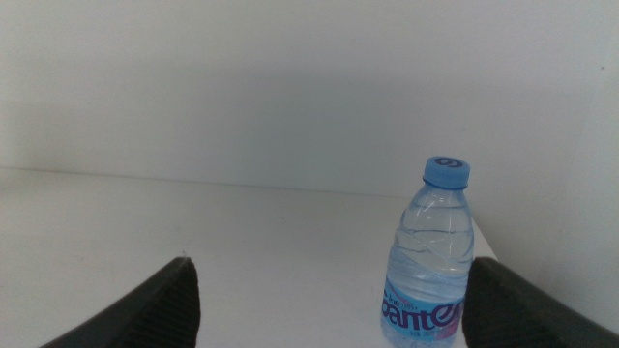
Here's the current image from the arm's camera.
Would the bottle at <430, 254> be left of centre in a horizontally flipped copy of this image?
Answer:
Yes.
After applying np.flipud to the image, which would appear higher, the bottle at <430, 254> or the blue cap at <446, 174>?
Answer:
The bottle.
